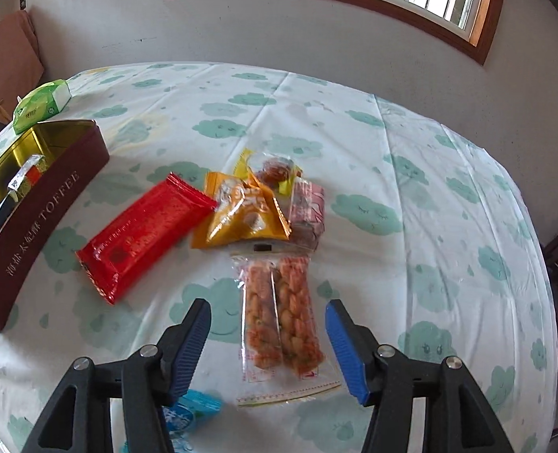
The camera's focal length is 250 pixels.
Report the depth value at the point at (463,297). Approx. 6.9 in
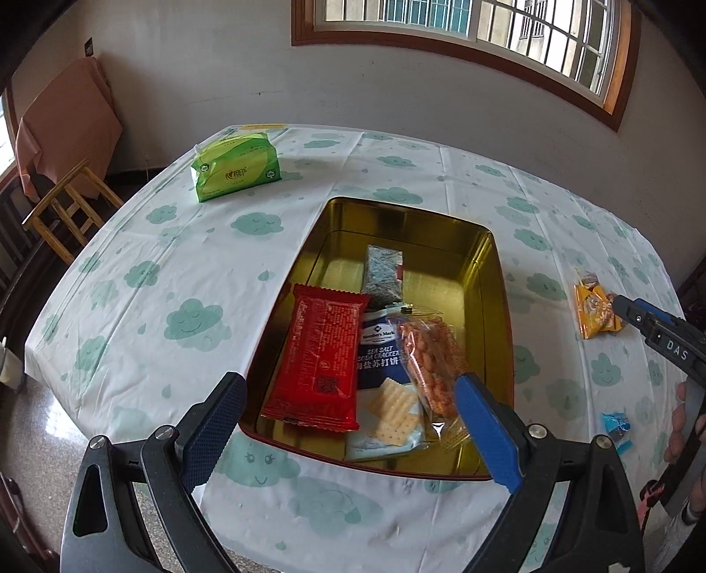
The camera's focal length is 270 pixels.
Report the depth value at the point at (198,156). Approx. 12.8 in
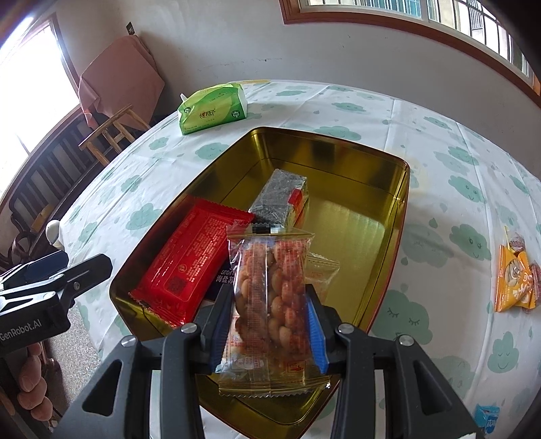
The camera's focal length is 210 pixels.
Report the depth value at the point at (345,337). Approx. 2.7 in
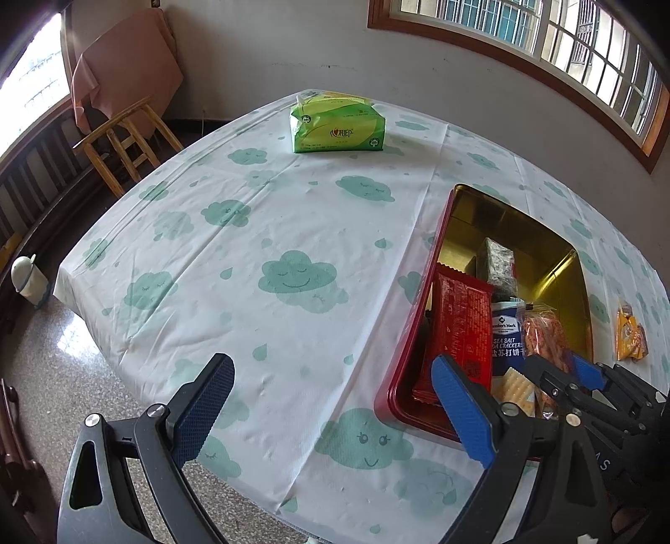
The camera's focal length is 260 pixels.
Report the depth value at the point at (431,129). Approx. 16.9 in
